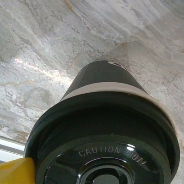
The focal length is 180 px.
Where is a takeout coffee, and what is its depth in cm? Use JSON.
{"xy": [103, 148], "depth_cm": 7.9}
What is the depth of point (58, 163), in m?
0.082
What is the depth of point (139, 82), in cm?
20.9
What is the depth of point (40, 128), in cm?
8.8
